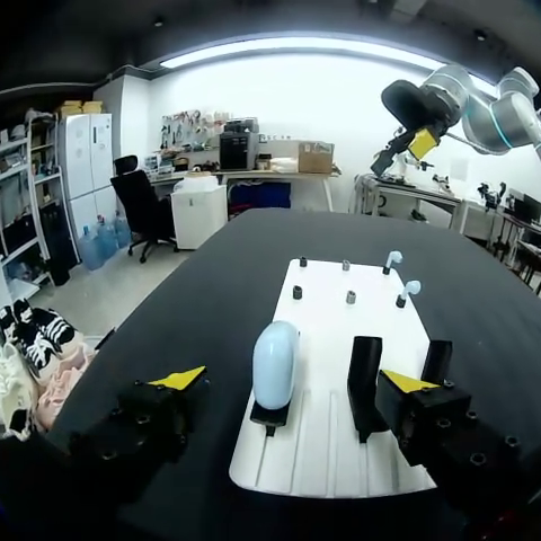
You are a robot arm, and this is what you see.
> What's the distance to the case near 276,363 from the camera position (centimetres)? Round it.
12cm
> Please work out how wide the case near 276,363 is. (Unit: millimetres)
22mm
